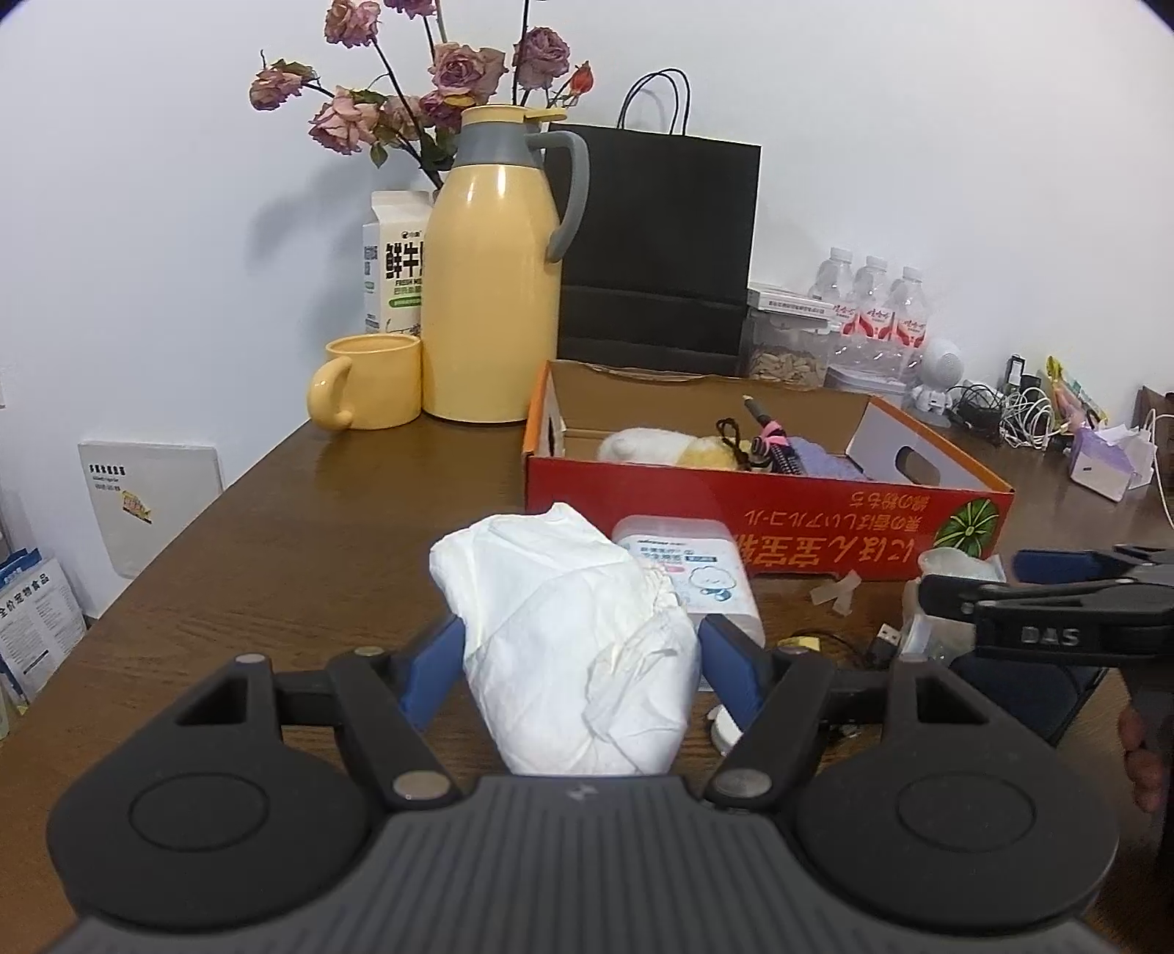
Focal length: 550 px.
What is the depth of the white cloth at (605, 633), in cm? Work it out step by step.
Real span ≈ 5.9 cm
Edges: (468, 681), (682, 608)
Span in the image = √((682 − 468)² + (681 − 608)²) = 226 px
Distance = focal length × real span / span in the image = 550 × 5.9 / 226 = 14.4 cm
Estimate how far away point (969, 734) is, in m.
0.059
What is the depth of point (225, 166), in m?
0.603
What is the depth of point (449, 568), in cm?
15.5
